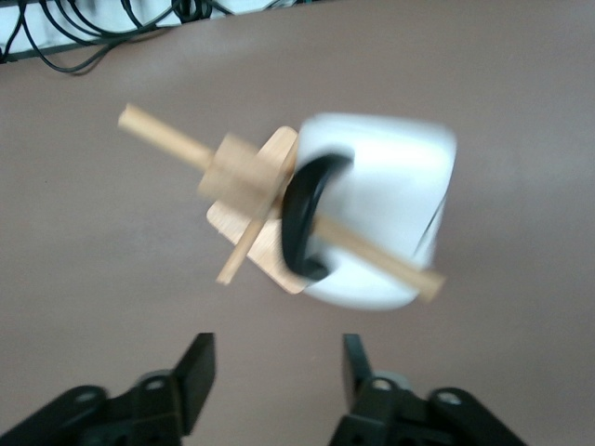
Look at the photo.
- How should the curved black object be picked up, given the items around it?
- It should be grasped from above and lifted slowly, as it is crowded by the wooden pieces and the white object.
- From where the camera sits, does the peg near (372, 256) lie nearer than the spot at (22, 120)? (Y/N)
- Y.
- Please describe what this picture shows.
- The slightly blurred picture shows a pile of light wooden rods and flat pieces, a curved black object and a smooth white object on a brownish-grey surface, with two black gripper fingers at the bottom and dark cables at the upper left.
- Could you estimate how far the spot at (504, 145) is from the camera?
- Approx. 0.467 m.
